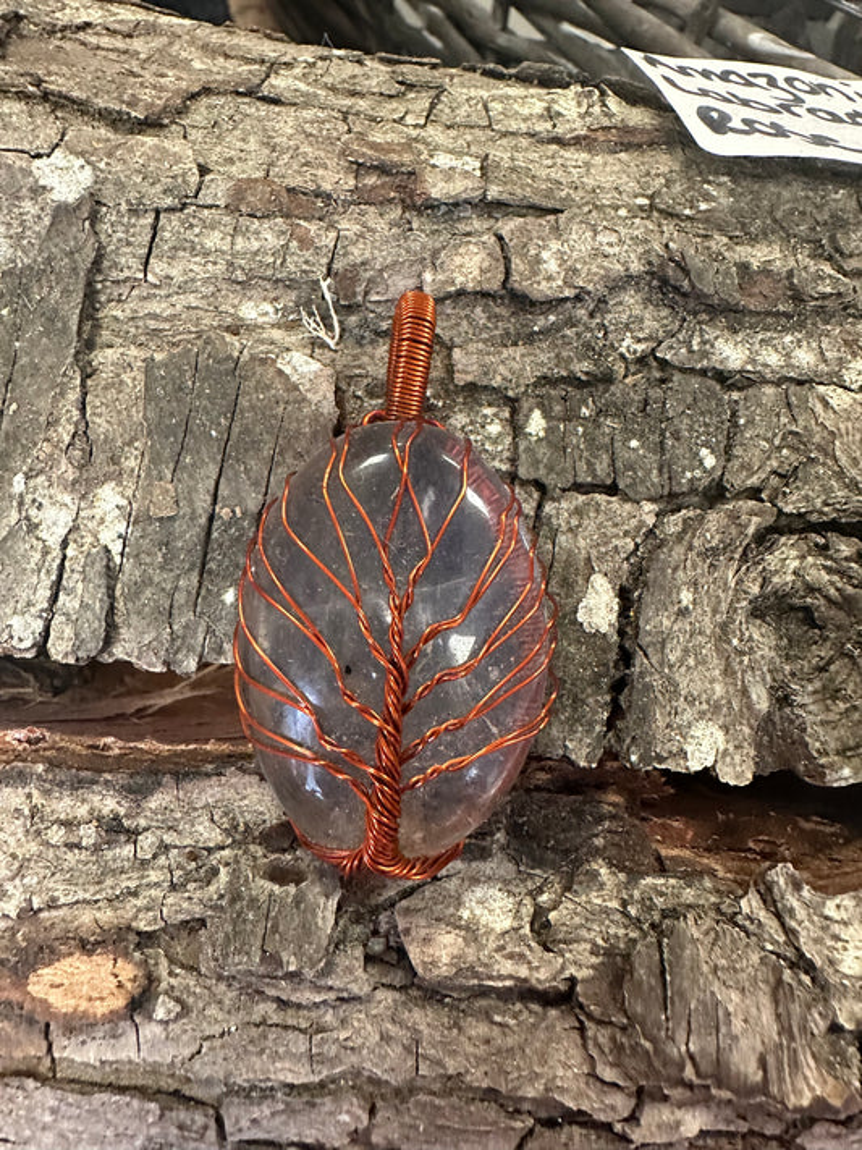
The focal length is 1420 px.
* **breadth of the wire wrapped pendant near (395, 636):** 27 millimetres
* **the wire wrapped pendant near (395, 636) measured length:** 51 millimetres
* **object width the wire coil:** 4 millimetres
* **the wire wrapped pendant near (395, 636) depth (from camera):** 120 millimetres
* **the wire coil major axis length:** 12 millimetres
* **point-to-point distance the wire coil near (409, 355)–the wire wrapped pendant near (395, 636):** 29 millimetres
